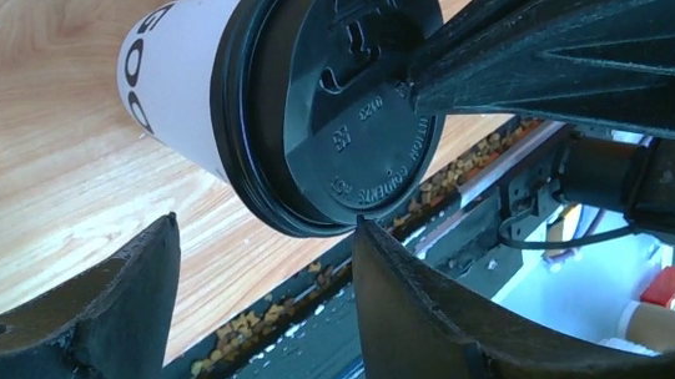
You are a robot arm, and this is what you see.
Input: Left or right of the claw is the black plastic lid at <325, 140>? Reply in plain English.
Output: To bring the tool in line with the black plastic lid at <325, 140>, nudge it right.
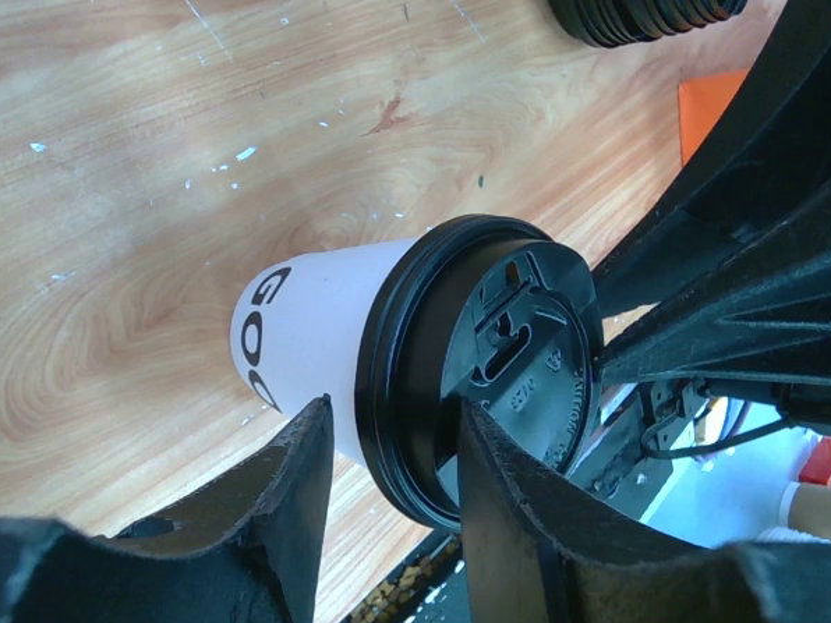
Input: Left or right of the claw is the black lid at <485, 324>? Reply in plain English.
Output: To bring the tool in line with the black lid at <485, 324>, nudge it right.
